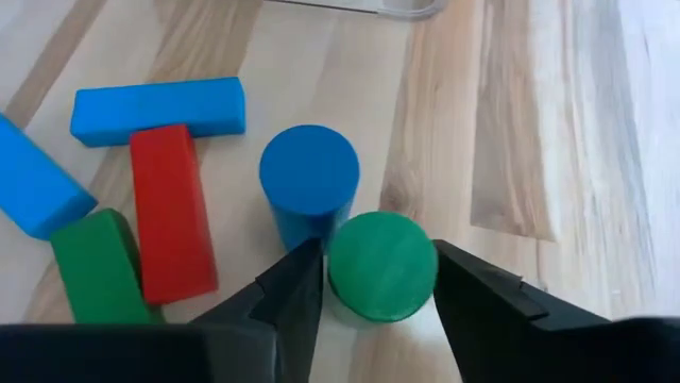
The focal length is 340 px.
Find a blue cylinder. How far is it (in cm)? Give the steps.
Pixel: (310, 160)
Edges: (268, 199), (358, 165)
Size in pixels = sqrt((358 - 268)^2 + (199 - 165)^2) = 96 px
Physical size ≈ 2.8 cm
Distance from the camera = focal length * physical size / size in pixels = 340 * 2.8 / 96 = 9.9 cm
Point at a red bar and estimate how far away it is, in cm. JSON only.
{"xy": [175, 245], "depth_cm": 13.5}
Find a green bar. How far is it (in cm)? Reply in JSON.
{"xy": [92, 244], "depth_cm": 13.4}
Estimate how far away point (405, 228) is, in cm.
9.5
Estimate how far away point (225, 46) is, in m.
0.192
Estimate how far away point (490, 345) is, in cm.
6.8
